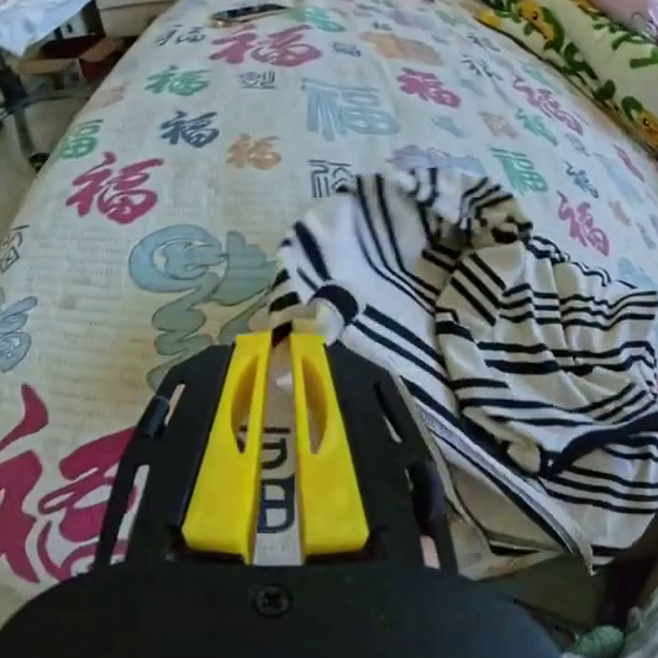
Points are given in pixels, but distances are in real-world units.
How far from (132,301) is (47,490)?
21.3 centimetres

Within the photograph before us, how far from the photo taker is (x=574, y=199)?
56.2cm

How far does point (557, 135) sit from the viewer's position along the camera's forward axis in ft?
2.162

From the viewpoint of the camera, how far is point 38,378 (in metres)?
0.274

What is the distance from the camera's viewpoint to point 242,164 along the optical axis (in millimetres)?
426

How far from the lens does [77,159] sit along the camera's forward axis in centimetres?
38.9

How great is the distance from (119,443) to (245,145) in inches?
16.33

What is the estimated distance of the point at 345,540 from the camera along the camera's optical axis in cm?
6.2

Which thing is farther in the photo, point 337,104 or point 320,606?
point 337,104

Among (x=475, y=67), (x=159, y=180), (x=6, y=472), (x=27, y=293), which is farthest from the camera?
(x=475, y=67)

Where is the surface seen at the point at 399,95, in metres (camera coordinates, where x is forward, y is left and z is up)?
(0.571, -0.146, 0.440)

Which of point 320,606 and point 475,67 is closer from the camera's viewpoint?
point 320,606

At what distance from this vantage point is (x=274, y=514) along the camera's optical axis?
27.7 centimetres

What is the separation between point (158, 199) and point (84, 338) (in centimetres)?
19.7

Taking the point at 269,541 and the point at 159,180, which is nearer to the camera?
the point at 269,541

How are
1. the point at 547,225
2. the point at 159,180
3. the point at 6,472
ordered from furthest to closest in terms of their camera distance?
the point at 547,225
the point at 159,180
the point at 6,472

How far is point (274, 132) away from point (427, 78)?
16.72 inches

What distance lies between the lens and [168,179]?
1.308 ft

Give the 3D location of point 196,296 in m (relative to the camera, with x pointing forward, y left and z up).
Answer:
(0.344, 0.137, 0.034)

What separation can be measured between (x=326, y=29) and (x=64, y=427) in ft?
3.159

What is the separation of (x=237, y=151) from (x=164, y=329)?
0.277 metres

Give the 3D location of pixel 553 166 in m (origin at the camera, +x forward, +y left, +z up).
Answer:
(0.591, -0.470, 0.327)

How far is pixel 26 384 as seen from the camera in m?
0.268
